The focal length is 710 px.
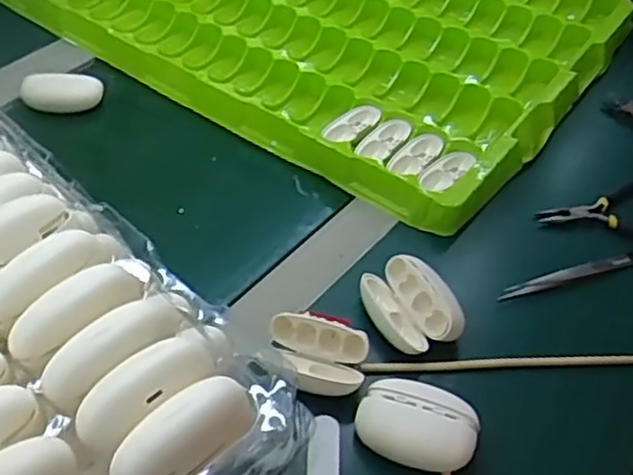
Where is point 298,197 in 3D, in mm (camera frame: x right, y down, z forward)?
(-15, -33, 592)

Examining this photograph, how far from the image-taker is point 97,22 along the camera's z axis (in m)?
0.681

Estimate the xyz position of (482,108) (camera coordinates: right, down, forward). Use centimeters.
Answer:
(14.9, -11.6, 63.8)

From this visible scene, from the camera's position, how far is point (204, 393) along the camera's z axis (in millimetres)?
313

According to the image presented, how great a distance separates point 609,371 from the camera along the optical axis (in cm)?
46.9

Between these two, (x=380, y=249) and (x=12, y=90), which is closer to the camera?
(x=380, y=249)

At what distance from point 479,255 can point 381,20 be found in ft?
1.077

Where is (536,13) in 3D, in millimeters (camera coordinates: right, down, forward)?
(226, -230, 731)

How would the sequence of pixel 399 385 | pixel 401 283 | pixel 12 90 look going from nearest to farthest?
pixel 399 385
pixel 401 283
pixel 12 90

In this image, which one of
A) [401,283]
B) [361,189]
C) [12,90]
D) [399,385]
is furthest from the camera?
[12,90]

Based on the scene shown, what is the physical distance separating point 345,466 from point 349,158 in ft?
0.809

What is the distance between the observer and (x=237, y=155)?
60.8cm

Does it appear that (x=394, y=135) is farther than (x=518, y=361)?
Yes

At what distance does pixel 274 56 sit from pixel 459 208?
0.245 metres

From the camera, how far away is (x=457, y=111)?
64.7 cm

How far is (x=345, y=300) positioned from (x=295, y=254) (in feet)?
0.176

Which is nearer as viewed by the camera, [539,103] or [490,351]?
[490,351]

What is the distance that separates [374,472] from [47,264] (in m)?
0.216

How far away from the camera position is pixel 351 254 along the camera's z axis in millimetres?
523

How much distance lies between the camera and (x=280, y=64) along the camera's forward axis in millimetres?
659

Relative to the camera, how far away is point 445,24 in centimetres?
71.8

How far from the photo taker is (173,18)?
2.307 feet

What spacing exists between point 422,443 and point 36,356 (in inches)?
8.51
